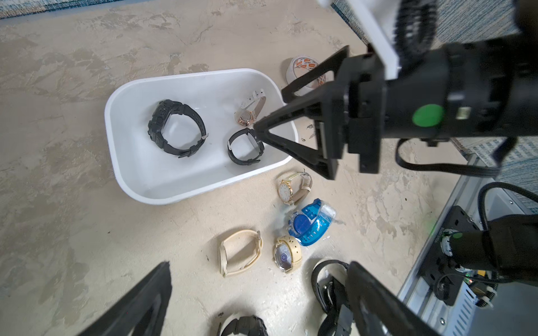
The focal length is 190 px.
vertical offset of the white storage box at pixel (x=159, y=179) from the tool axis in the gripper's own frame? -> The gripper's vertical error to the white storage box at pixel (x=159, y=179), expressed in its own frame, is 5 cm down.
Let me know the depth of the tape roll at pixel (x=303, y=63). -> 42 cm or so.
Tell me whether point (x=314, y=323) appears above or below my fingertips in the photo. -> In the photo, point (x=314, y=323) is below the fingertips.
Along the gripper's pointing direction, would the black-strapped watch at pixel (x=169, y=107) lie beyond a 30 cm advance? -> no
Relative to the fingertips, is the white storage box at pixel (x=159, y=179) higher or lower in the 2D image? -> The white storage box at pixel (x=159, y=179) is higher in the 2D image.
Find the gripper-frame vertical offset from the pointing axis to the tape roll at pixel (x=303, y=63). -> The gripper's vertical error to the tape roll at pixel (x=303, y=63), expressed in its own frame, is 8 cm up.
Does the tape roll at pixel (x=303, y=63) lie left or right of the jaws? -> From what I can see, right.
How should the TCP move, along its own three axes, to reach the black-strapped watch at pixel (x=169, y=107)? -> The gripper should go 13 cm left, 3 cm up and 21 cm forward.
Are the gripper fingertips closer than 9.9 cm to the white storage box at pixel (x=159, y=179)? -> no
